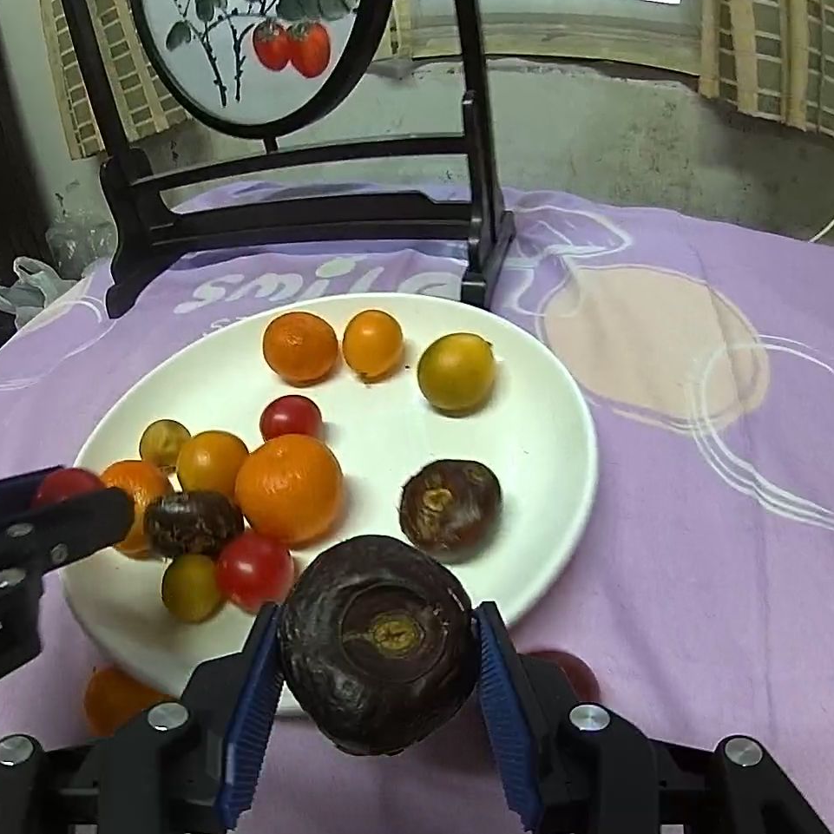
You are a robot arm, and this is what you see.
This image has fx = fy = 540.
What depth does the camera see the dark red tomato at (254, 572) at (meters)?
0.194 m

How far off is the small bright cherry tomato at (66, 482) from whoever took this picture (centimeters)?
15.3 cm

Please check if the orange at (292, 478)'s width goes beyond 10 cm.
no

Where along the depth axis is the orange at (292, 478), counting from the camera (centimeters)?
20.9 cm

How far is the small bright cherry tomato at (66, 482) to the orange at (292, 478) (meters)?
0.088 m

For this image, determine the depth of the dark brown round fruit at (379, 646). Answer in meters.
0.104 m

